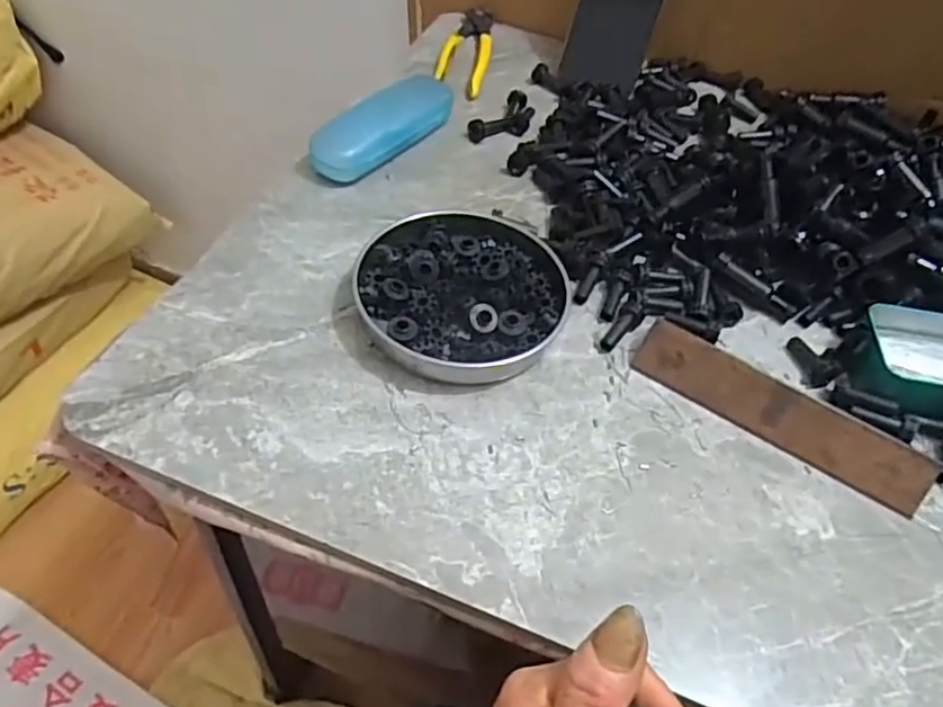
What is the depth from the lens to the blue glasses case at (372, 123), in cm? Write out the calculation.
Edge pixels: (312, 169), (447, 84)
True size across the line of sight ≈ 13.2 cm
Apparent size = √((447 - 312)² + (169 - 84)²) = 160 px
Focal length ≈ 700 px
Distance = focal length · true size / apparent size = 700 · 13.2 / 160 = 57.8 cm
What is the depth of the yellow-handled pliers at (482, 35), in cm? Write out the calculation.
Edge pixels: (492, 15), (466, 96)
True size across the line of sight ≈ 8.4 cm
Apparent size = √((492 - 466)² + (96 - 15)²) = 85 px
Distance = focal length · true size / apparent size = 700 · 8.4 / 85 = 69.2 cm
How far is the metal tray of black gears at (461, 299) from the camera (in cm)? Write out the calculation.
Edge pixels: (352, 295), (571, 295)
True size across the line of sight ≈ 14.6 cm
Apparent size = 571 - 352 = 219 px
Distance = focal length · true size / apparent size = 700 · 14.6 / 219 = 46.7 cm
